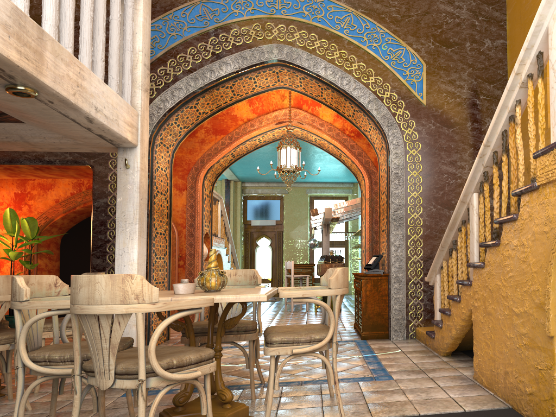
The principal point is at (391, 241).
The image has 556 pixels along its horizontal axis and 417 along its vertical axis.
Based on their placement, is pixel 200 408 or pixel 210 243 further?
pixel 210 243

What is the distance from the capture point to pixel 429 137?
7557 millimetres

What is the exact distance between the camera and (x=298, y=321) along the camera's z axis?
990cm

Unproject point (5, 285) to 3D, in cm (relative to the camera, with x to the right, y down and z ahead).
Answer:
(-320, 37, 386)

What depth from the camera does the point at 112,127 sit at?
4.22 metres

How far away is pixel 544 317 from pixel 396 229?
4211 millimetres

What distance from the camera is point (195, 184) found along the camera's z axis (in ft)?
32.7

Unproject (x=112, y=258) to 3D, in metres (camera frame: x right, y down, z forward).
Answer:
(-4.01, 0.25, 6.69)

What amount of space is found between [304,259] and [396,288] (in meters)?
11.2

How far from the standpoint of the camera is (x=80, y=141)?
15.0ft

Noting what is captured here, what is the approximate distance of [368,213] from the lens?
34.4ft

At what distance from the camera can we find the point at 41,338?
130 inches

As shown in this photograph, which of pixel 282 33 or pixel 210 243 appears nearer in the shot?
pixel 282 33

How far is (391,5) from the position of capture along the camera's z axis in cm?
756

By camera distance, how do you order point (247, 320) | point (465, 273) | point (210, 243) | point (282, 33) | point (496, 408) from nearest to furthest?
point (496, 408)
point (247, 320)
point (465, 273)
point (282, 33)
point (210, 243)

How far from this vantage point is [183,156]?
9.98 meters

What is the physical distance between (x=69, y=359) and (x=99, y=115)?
212 centimetres

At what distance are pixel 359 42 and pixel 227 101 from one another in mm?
2440

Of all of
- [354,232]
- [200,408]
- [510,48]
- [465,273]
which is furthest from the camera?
[354,232]

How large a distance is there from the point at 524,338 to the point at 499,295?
1.84 ft

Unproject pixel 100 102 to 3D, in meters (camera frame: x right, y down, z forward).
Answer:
(-2.50, -1.20, 3.97)

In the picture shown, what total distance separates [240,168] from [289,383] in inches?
466

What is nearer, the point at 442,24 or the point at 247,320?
the point at 247,320
